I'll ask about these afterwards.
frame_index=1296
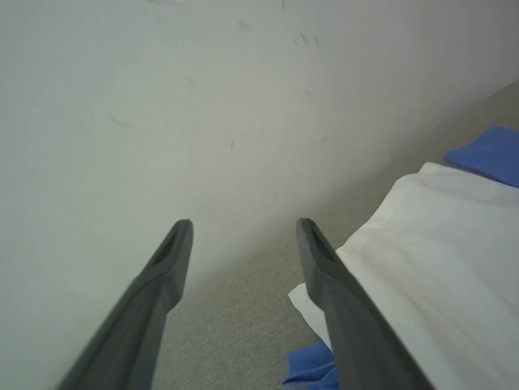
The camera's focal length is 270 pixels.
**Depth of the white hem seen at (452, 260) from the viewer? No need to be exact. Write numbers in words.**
Twenty-seven centimetres.

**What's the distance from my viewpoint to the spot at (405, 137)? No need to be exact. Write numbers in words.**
Fifty-two centimetres.

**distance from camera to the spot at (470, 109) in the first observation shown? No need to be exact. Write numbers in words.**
Fifty-four centimetres.

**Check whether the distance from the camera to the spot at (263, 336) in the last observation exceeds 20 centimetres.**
Yes.

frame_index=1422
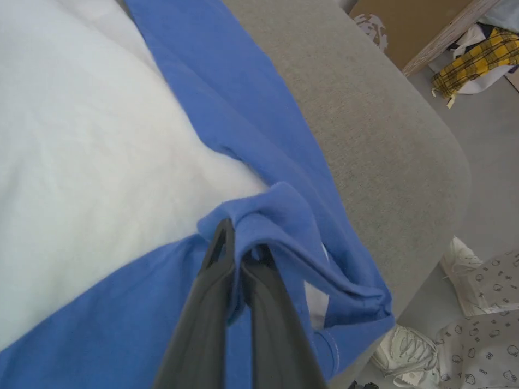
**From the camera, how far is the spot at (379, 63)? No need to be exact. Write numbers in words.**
Thirty-nine centimetres.

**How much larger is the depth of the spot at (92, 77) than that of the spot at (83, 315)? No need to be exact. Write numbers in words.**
Five centimetres.

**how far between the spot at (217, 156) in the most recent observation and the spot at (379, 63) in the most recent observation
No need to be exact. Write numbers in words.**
Thirty-three centimetres.

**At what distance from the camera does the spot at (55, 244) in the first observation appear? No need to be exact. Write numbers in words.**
Thirty-eight centimetres.

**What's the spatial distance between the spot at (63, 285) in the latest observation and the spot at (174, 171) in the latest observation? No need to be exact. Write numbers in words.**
Nine centimetres.

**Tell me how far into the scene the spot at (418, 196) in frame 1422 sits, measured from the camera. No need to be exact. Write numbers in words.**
Thirty centimetres.

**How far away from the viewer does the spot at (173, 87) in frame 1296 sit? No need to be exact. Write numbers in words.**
Thirty-three centimetres.

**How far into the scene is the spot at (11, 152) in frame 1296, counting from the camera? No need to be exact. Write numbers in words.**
Thirty-one centimetres.

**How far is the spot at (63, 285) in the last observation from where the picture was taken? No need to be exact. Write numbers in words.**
Fourteen centimetres.

